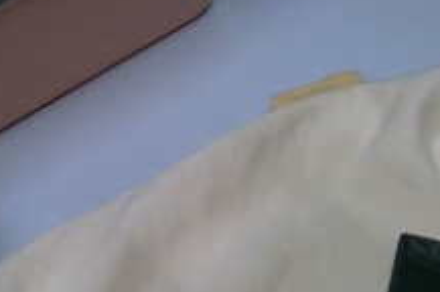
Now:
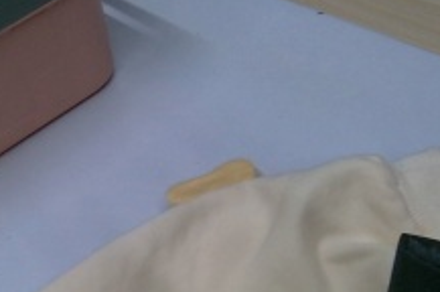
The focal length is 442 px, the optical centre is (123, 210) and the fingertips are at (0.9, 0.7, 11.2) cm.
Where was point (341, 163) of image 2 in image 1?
out of view
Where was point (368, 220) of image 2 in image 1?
out of view
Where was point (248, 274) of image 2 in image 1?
[356, 169]
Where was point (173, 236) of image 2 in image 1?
[280, 133]
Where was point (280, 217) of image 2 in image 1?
[395, 115]
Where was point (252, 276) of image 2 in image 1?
[360, 171]
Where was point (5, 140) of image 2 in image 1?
[108, 58]
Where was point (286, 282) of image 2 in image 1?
[397, 175]
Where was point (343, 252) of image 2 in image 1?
out of view
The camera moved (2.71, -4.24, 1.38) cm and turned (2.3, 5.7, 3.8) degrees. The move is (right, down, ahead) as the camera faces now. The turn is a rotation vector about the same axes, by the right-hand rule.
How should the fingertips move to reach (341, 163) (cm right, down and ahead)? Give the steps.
Same point in image 1: out of view, so can't triangulate
Depth ≈ 18.0 cm
Right of the camera = (x - centre x) × depth / focal length = (341 - 123) × 18.0 / 442 = 8.9 cm
Down from the camera = (y - centre y) × depth / focal length = (163 - 210) × 18.0 / 442 = -1.9 cm
From the fingertips = (right, down, depth) - fingertips = (8.9, -1.9, 18.0) - (0.9, 0.7, 11.2) = (8.0, -2.6, 6.8) cm
Is that point where the fingertips would close? no
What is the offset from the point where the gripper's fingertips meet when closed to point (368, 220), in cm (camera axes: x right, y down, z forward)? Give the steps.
Same point in image 1: out of view, so can't triangulate
Depth ≈ 17.4 cm
Right of the camera = (x - centre x) × depth / focal length = (368 - 123) × 17.4 / 442 = 9.6 cm
Down from the camera = (y - centre y) × depth / focal length = (220 - 210) × 17.4 / 442 = 0.4 cm
From the fingertips = (right, down, depth) - fingertips = (9.6, 0.4, 17.4) - (0.9, 0.7, 11.2) = (8.7, -0.3, 6.2) cm
Is that point where the fingertips would close? no
